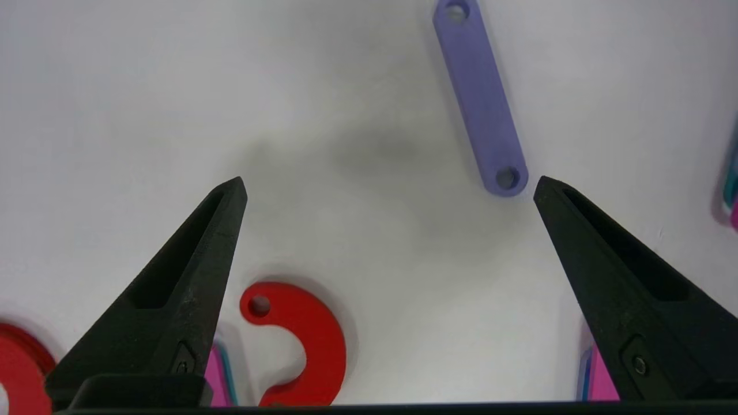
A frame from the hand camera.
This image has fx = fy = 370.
[INFO] the point at 258,163 camera range (cm): 16.6
[INFO] the red C-curve at 312,346 depth from viewpoint (cm): 16.6
[INFO] the point at 441,35 observed depth (cm): 15.2
